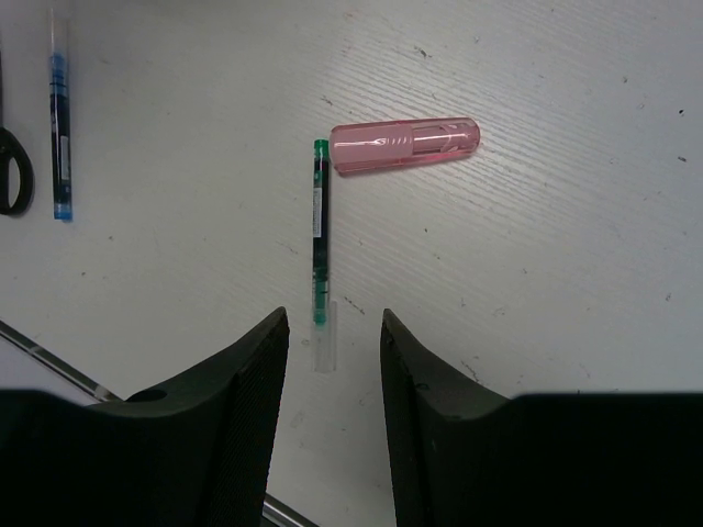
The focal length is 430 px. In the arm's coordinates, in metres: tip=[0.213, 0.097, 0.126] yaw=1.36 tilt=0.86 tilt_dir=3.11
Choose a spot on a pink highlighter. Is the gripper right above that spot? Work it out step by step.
Pink highlighter: at (391, 143)
Spot straight below the gripper: (380, 289)
Offset right in the picture ≈ 0.007 m
Offset up in the picture ≈ 0.085 m
Picture right, in the arm's axes = (cos(yaw), sin(yaw)) = (cos(1.36), sin(1.36)) = (0.209, 0.978)
Picture up, in the arm's axes = (-sin(yaw), cos(yaw)) = (-0.978, 0.209)
Move = offset right · picture right + offset up · picture up = 0.007 · (0.209, 0.978) + 0.085 · (-0.978, 0.209) = (-0.082, 0.025) m
Target = tip + move = (0.213, 0.097) + (-0.082, 0.025) = (0.131, 0.122) m
Length of the move = √((-0.082)² + 0.025²) = 0.086 m
Lined up (within 0.02 m)? 0.086 ≥ 0.02, so no
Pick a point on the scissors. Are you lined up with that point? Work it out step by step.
Scissors: at (11, 148)
Spot straight below the gripper: (380, 289)
Offset right in the picture ≈ -0.268 m
Offset up in the picture ≈ 0.096 m
Picture right, in the arm's axes = (cos(yaw), sin(yaw)) = (cos(1.36), sin(1.36)) = (0.209, 0.978)
Picture up, in the arm's axes = (-sin(yaw), cos(yaw)) = (-0.978, 0.209)
Move = offset right · picture right + offset up · picture up = -0.268 · (0.209, 0.978) + 0.096 · (-0.978, 0.209) = (-0.150, -0.242) m
Target = tip + move = (0.213, 0.097) + (-0.150, -0.242) = (0.063, -0.145) m
Length of the move = √((-0.150)² + (-0.242)²) = 0.285 m
Lined up (within 0.02 m)? 0.285 ≥ 0.02, so no
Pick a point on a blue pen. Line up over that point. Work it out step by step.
Blue pen: at (59, 22)
Spot straight below the gripper: (380, 289)
Offset right in the picture ≈ -0.225 m
Offset up in the picture ≈ 0.181 m
Picture right, in the arm's axes = (cos(yaw), sin(yaw)) = (cos(1.36), sin(1.36)) = (0.209, 0.978)
Picture up, in the arm's axes = (-sin(yaw), cos(yaw)) = (-0.978, 0.209)
Move = offset right · picture right + offset up · picture up = -0.225 · (0.209, 0.978) + 0.181 · (-0.978, 0.209) = (-0.224, -0.182) m
Target = tip + move = (0.213, 0.097) + (-0.224, -0.182) = (-0.011, -0.085) m
Length of the move = √((-0.224)² + (-0.182)²) = 0.289 m
Lined up already (within 0.02 m)? 0.289 ≥ 0.02, so no
